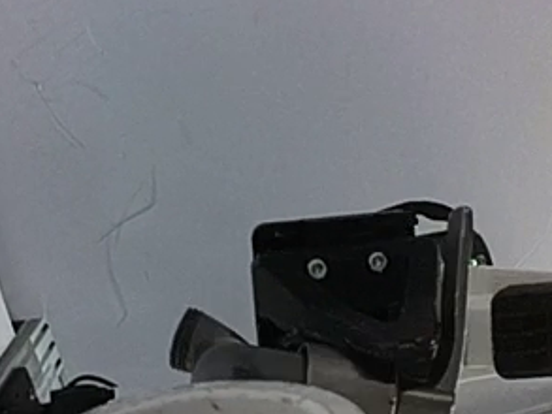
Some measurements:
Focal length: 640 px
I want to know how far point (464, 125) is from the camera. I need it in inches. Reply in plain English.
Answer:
The z-distance from the camera to point (464, 125) is 29.8 in.
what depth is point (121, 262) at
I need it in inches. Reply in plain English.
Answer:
The picture puts point (121, 262) at a depth of 31.2 in.
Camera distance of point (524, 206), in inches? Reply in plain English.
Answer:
The camera's distance to point (524, 206) comes out to 31.1 in.
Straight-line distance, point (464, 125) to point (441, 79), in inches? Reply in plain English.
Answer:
Taking depth into account, point (464, 125) and point (441, 79) are 2.5 in apart.
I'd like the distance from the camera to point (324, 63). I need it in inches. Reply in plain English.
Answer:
Measured from the camera, point (324, 63) is 28.8 in away.
